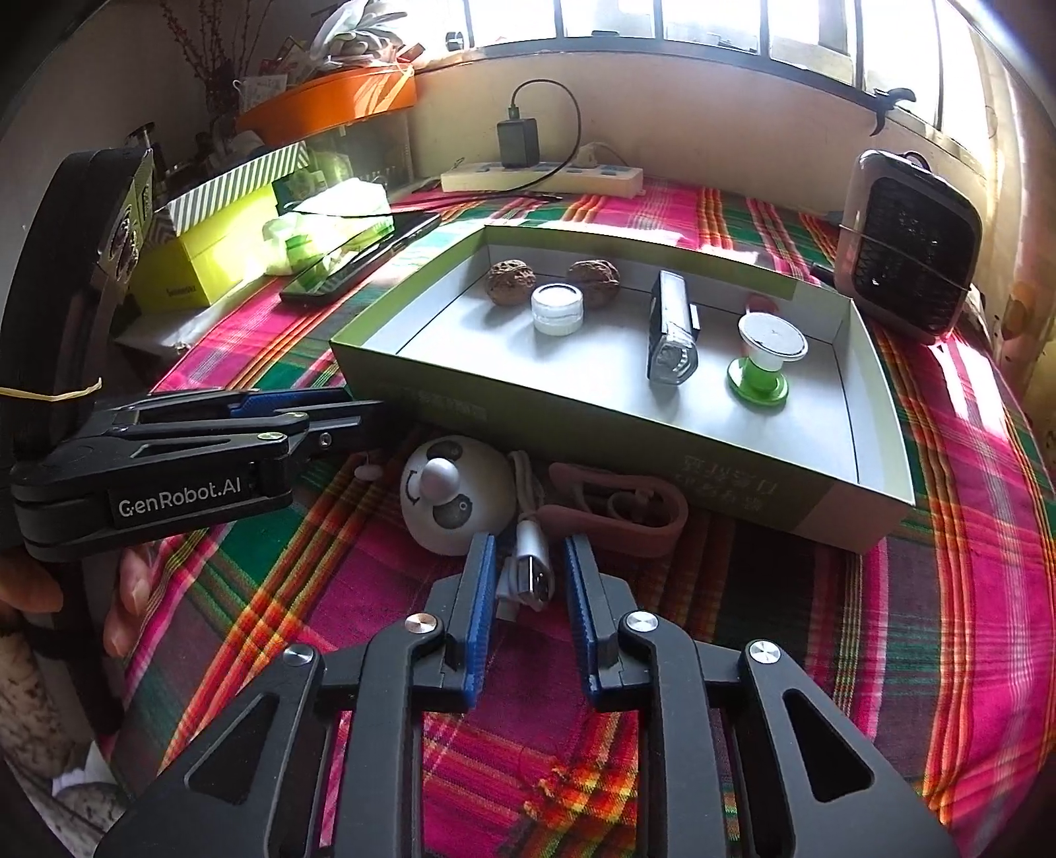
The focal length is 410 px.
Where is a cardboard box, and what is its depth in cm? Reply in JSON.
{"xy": [460, 338], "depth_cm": 21.6}
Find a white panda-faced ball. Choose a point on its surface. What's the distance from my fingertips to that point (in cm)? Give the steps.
Where the fingertips would meet: pixel (528, 554), depth ≈ 12.9 cm
White panda-faced ball: pixel (456, 484), depth ≈ 13.0 cm
Ahead = object depth - fingertip depth = 13.0 - 12.9 = 0.1 cm
Right of the fingertips ≈ -2.3 cm
Down from the fingertips ≈ -2.3 cm
Straight-line distance = √(ahead² + right² + down²) = √(0.1² + (-2.3)² + (-2.3)²) = 3.3 cm
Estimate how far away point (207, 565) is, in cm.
13.6
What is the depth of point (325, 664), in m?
0.065
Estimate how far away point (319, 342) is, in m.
0.237
